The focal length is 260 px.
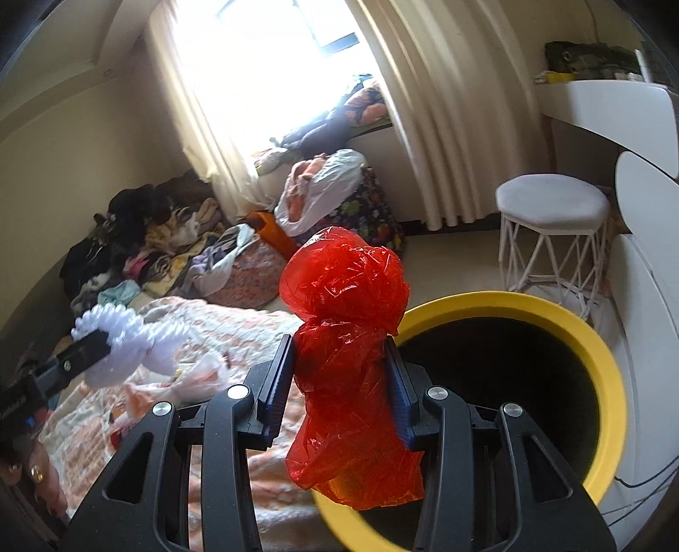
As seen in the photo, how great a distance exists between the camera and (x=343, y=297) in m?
0.11

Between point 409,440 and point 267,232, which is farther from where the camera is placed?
point 267,232

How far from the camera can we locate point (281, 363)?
95mm

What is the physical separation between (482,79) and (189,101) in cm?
175.7

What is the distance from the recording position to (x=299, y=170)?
3.696ft

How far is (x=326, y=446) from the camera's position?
0.09m

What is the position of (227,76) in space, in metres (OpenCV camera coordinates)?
(-0.925, -1.687, 1.535)

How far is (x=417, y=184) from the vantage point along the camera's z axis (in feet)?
3.60

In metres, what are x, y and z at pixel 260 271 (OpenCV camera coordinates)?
(-0.442, -0.039, 1.438)

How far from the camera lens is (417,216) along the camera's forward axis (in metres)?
1.31

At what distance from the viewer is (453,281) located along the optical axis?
3.408 feet

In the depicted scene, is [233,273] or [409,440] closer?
[409,440]

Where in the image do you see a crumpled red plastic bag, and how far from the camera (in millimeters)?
(344,293), 110 millimeters

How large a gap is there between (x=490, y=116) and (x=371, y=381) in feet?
3.82

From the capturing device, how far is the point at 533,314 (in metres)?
0.20

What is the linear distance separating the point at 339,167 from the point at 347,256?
1026 mm

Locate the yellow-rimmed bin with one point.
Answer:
(594, 353)

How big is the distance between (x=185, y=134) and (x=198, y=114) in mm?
309

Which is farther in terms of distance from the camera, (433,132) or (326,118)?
(326,118)
